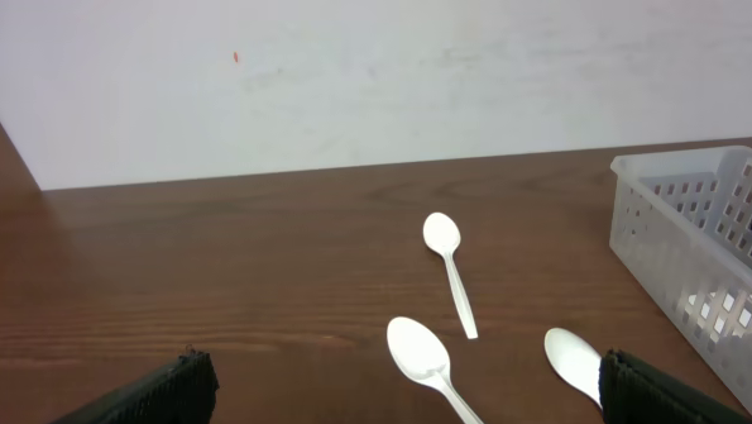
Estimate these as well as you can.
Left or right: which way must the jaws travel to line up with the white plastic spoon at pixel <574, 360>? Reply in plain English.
Compared with the jaws, the white plastic spoon at pixel <574, 360> is off to the right.
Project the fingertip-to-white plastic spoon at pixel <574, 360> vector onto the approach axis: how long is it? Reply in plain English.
Looking down the gripper's axis, the fingertips are behind the white plastic spoon at pixel <574, 360> by 147 mm.
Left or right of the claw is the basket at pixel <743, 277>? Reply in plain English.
Relative to the gripper, the basket is on the right.
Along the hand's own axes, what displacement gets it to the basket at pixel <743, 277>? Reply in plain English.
The fingertips will meet the basket at pixel <743, 277> after a gripper-frame move of 196 mm to the right, 55 mm down and 126 mm forward.
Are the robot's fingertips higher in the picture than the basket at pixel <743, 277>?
No.
